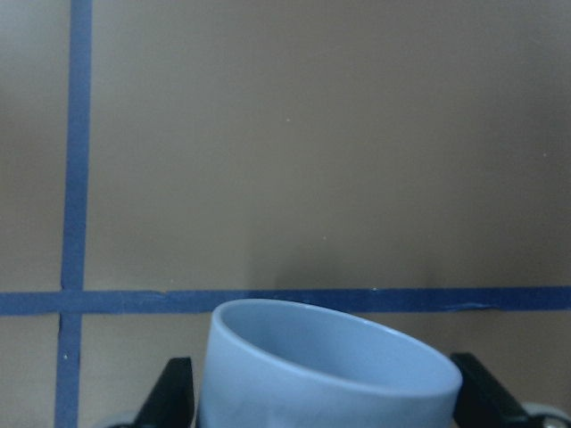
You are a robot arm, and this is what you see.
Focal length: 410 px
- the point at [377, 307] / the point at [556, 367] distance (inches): 3
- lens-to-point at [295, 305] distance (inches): 7
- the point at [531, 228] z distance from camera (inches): 7
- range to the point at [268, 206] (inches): 7
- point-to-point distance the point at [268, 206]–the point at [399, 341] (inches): 3
